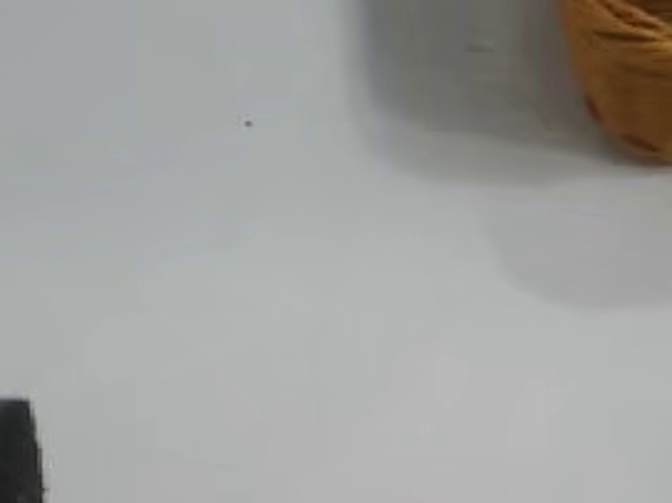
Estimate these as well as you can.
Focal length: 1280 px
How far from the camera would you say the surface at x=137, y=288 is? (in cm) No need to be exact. roughly 43 cm
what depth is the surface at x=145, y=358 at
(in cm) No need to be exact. roughly 42 cm
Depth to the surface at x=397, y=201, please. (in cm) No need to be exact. roughly 46 cm
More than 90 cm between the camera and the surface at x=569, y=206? no
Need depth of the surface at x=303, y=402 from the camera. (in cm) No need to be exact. roughly 41 cm
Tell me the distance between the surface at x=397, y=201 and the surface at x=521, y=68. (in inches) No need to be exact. roughly 3 in
